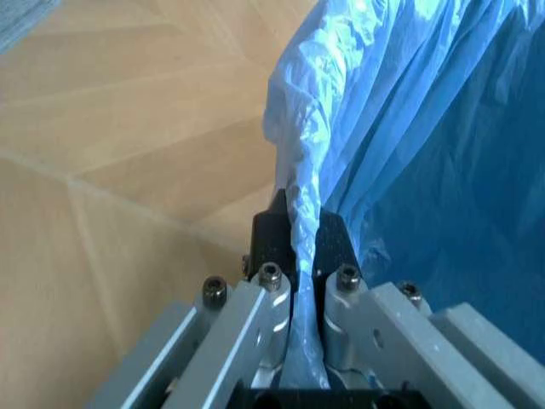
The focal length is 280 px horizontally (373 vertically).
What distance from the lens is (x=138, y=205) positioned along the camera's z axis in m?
0.46

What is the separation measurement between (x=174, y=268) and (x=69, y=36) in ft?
1.53

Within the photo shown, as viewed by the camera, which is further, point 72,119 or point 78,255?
point 72,119

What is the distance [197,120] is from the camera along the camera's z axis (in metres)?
0.58

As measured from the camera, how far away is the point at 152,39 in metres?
0.65

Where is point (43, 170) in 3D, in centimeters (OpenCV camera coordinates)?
(-36.7, -4.3, 44.0)

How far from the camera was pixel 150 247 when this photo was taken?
438 mm

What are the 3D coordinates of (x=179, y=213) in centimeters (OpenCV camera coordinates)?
(-15.8, 0.9, 47.8)

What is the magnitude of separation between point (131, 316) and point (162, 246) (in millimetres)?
92

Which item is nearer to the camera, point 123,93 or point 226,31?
point 123,93

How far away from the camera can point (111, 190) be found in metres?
0.46

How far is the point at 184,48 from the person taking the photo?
66.9cm

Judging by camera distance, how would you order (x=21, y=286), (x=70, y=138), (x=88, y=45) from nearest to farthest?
(x=21, y=286) < (x=70, y=138) < (x=88, y=45)

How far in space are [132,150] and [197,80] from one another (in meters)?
0.21

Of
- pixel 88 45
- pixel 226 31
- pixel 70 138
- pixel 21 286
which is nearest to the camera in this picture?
pixel 21 286

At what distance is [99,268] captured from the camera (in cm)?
40.3

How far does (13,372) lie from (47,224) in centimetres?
15.5

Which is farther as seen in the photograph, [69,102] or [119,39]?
[119,39]

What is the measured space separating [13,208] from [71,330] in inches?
6.86

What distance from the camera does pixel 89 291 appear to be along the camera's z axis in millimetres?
386

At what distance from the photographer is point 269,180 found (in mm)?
569

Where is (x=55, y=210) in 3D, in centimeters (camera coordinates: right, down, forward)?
(-33.0, 0.4, 42.0)

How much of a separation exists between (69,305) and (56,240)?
0.267 feet
